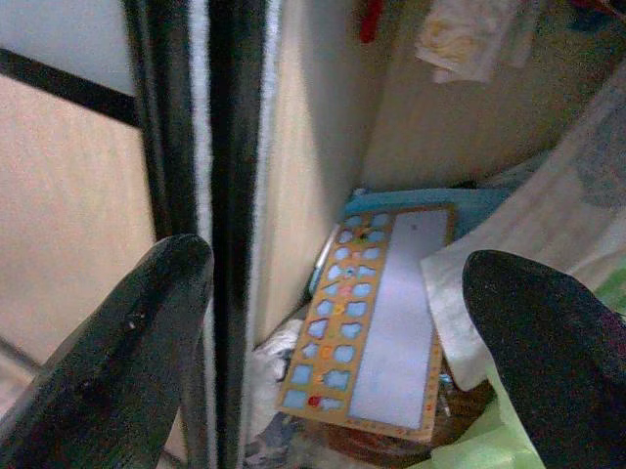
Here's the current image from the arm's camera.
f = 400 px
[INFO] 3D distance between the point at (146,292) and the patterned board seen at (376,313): 52.5 centimetres
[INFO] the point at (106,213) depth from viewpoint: 32.3 centimetres
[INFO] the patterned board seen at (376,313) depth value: 57.4 centimetres
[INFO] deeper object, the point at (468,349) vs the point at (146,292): The point at (468,349)
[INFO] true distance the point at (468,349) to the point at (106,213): 41.4 centimetres
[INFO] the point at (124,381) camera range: 6.0 centimetres
